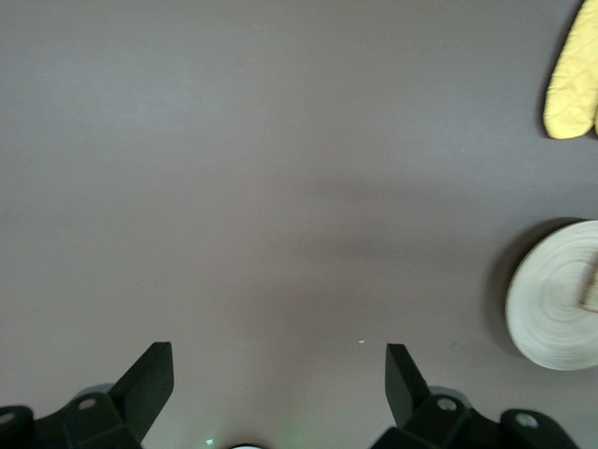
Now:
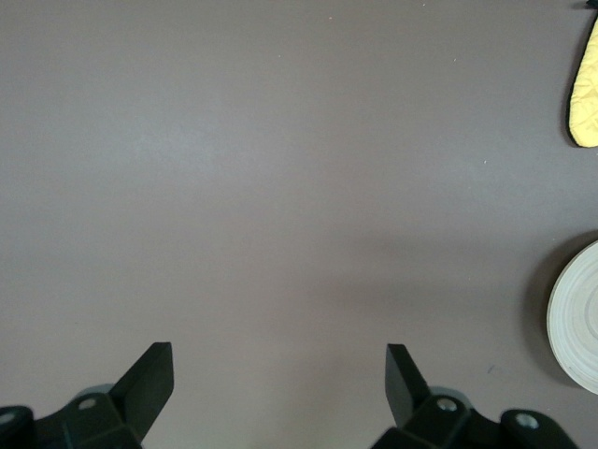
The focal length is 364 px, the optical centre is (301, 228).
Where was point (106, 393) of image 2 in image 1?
on the gripper
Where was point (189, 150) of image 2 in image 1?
[157, 128]
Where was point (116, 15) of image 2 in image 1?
out of view
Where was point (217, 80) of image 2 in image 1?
[187, 52]
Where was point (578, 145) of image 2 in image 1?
[550, 136]
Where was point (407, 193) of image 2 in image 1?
[385, 179]
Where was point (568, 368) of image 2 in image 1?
[521, 344]
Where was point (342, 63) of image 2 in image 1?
[324, 39]
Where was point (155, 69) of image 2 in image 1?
[116, 35]
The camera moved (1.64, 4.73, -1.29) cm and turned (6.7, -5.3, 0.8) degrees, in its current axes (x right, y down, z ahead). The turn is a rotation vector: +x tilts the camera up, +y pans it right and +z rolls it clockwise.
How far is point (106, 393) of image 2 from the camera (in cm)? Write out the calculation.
Match in image 1: it moves with the camera, so can't triangulate
Estimated depth ≈ 11.5 cm
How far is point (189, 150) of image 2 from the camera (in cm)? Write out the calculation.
Match in image 1: (157, 128)
Lens distortion: small
Corrected for the turn = (157, 128) rotated by (-6.7, 5.3, -0.8) degrees = (197, 177)
Parallax in y = 177 - 150 = 27 px
Pixels from centre = 177 - 228 = -51 px
Depth = (focal length * move down - pixels from centre * move ahead) / parallax = (364 * 4.73 - (-51) * (-1.29)) / 27 = (1721.72 - 65.79) / 27 = 1655.93 / 27 = 61.3 cm
